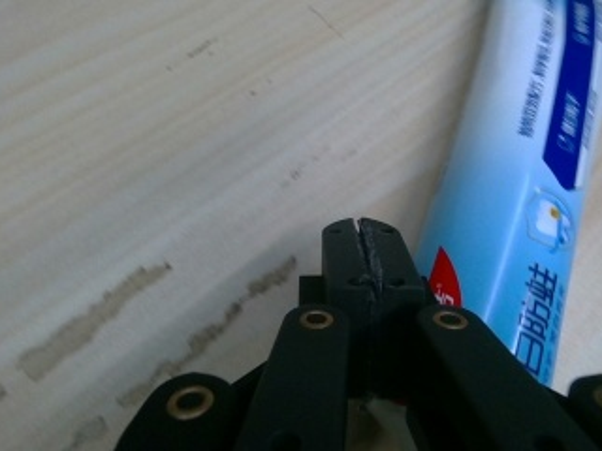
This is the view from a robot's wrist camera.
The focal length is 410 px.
Compare the depth of the tube near 525,188 and point 467,23; which is closer to the camera? -> The tube near 525,188.
I want to know how far point 467,23 is from the tube near 525,188. In inches, please. No need to be exact. -> 3 inches.
Check which of point 217,363 and point 394,329 is farther from the camera. -> Point 217,363.
Where along the depth axis is point 111,322, counting from the camera in inches? No need to be exact. -> 5 inches.
